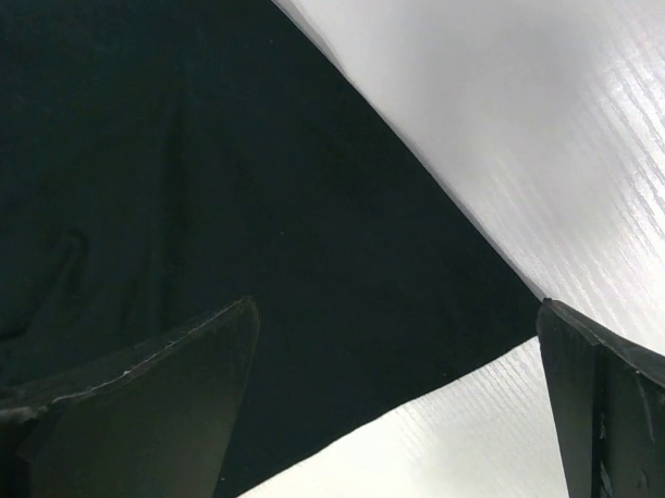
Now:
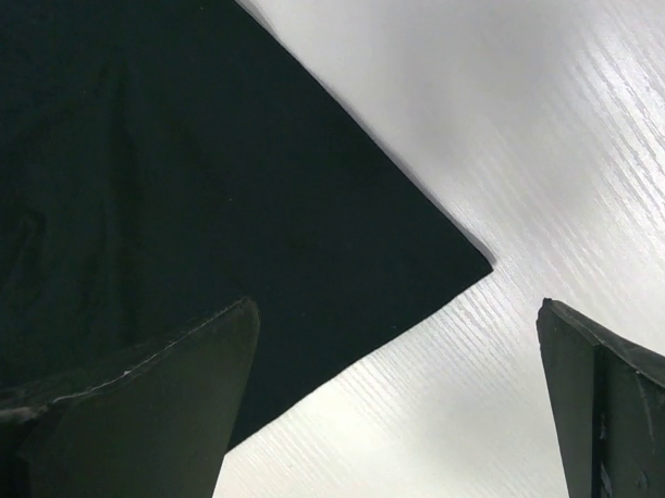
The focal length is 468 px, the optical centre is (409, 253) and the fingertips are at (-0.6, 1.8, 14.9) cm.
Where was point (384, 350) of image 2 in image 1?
[431, 397]
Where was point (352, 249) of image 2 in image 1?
[405, 291]
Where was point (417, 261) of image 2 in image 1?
[473, 308]
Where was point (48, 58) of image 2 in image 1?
[109, 83]
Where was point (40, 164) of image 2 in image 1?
[90, 186]
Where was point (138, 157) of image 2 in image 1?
[189, 184]
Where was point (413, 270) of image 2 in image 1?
[467, 316]
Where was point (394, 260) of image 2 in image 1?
[449, 305]
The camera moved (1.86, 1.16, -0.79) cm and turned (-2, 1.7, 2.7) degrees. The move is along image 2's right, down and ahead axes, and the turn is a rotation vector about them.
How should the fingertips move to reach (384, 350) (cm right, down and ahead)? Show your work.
Same point in image 1: (431, 397)
Lens distortion: small
With the camera's turn undone = (431, 397) rotated by (2, -1.7, -2.7) degrees = (423, 378)
Parallax in x = 423 - 384 = 39 px
Pixels from centre = 423 - 409 = 14 px
Depth = (focal length · move right - pixels from centre · move ahead) / parallax = (468 · 1.86 - 14 · (-0.79)) / 39 = (870.48 - (-11.06)) / 39 = 881.54 / 39 = 22.6 cm
Right of the camera = (x - centre x) · depth / focal length = (384 - 409) · 22.6 / 468 = -1.2 cm
Down from the camera = (y - centre y) · depth / focal length = (350 - 253) · 22.6 / 468 = 4.7 cm
From the fingertips = (right, down, depth) - fingertips = (-1.2, 4.7, 22.6) - (-0.6, 1.8, 14.9) = (-0.6, 2.9, 7.7) cm
Would the fingertips close on that exact spot? no
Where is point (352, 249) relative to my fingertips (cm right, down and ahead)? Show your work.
Same point in image 1: (405, 291)
Lens distortion: small
With the camera's turn undone = (405, 291) rotated by (2, -1.7, -2.7) degrees = (393, 275)
Parallax in x = 393 - 352 = 41 px
Pixels from centre = 393 - 409 = -16 px
Depth = (focal length · move right - pixels from centre · move ahead) / parallax = (468 · 1.86 - (-16) · (-0.79)) / 41 = (870.48 - 12.64) / 41 = 857.84 / 41 = 20.9 cm
Right of the camera = (x - centre x) · depth / focal length = (352 - 409) · 20.9 / 468 = -2.5 cm
Down from the camera = (y - centre y) · depth / focal length = (249 - 253) · 20.9 / 468 = -0.2 cm
From the fingertips = (right, down, depth) - fingertips = (-2.5, -0.2, 20.9) - (-0.6, 1.8, 14.9) = (-1.9, -2.0, 6.0) cm
Would the fingertips close on that exact spot? no
